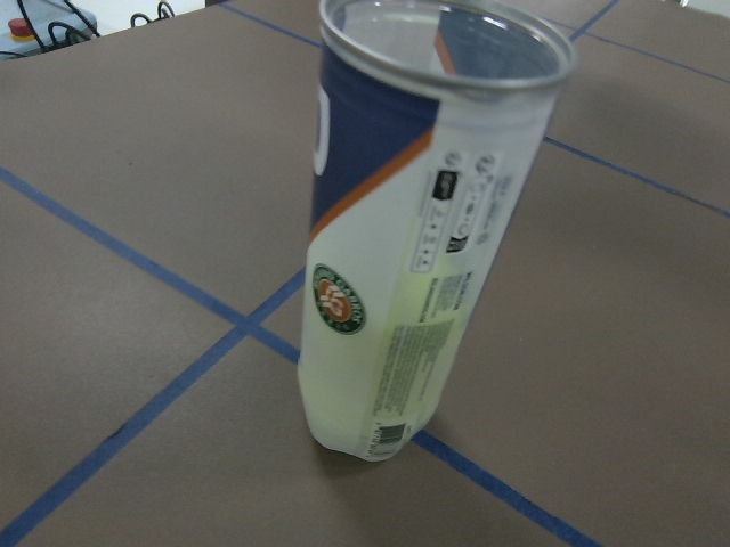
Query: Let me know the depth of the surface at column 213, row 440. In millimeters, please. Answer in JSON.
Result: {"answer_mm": 277}
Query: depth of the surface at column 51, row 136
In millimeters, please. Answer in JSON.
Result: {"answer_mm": 445}
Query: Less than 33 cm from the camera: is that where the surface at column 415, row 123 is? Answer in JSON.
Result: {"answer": true}
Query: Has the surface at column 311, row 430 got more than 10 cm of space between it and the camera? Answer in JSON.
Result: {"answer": true}
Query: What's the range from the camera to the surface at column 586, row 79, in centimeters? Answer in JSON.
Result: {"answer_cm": 70}
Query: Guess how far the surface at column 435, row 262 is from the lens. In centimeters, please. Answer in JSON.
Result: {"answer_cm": 18}
